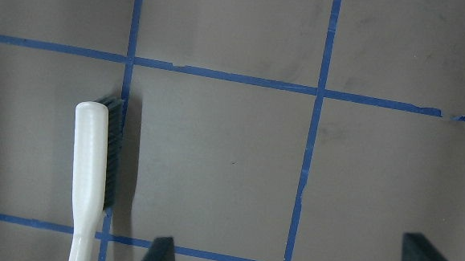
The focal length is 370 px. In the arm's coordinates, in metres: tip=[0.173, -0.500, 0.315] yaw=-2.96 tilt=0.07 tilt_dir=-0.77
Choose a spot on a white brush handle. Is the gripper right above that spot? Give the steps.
White brush handle: at (91, 114)
Spot straight below the gripper: (278, 144)
Gap right in the picture ≈ -0.213 m
Gap up in the picture ≈ 0.044 m
Picture right, in the arm's axes = (cos(yaw), sin(yaw)) = (cos(-2.96), sin(-2.96)) = (-0.984, -0.181)
Picture up, in the arm's axes = (-sin(yaw), cos(yaw)) = (0.181, -0.984)
Move = gap right × picture right + gap up × picture up = -0.213 × (-0.984, -0.181) + 0.044 × (0.181, -0.984) = (0.218, -0.005) m
Goal = tip + move = (0.173, -0.500) + (0.218, -0.005) = (0.391, -0.505) m
Length of the move = √(0.218² + (-0.005)²) = 0.218 m
Lined up (within 0.02 m)? 0.218 ≥ 0.02, so no
